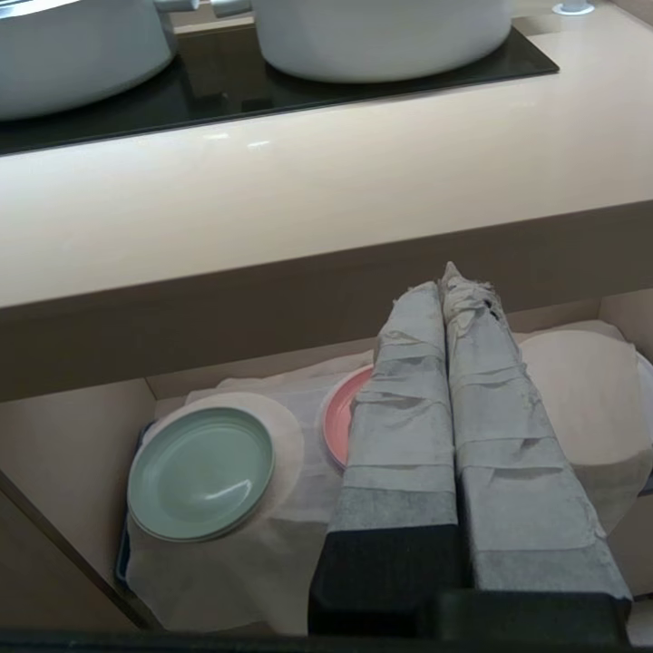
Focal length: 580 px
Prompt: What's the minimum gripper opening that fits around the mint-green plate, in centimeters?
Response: 18.9 cm

